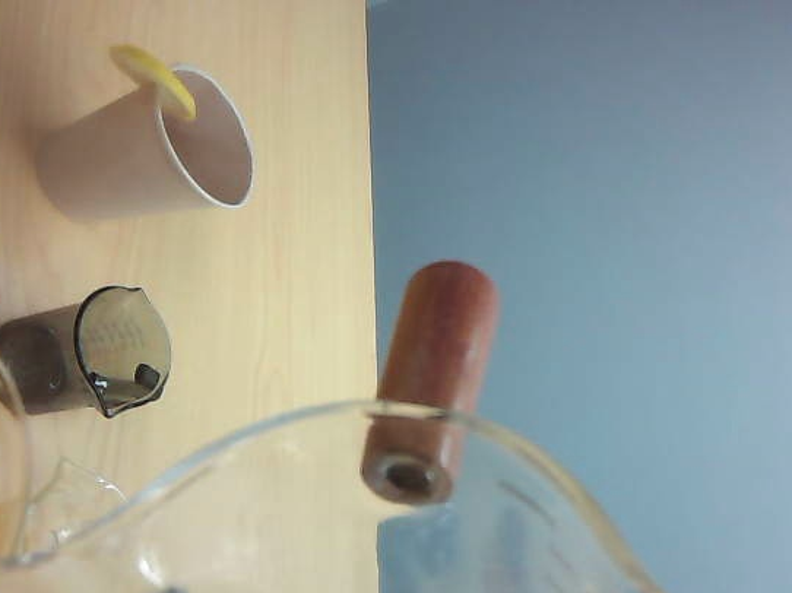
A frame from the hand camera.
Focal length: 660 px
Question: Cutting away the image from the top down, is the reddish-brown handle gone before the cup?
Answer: no

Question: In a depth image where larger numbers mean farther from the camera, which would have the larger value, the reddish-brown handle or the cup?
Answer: the cup

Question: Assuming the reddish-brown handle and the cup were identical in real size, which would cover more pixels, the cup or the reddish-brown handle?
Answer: the reddish-brown handle

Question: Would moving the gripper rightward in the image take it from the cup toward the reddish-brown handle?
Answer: yes

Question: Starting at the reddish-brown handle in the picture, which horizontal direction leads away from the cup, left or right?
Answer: right

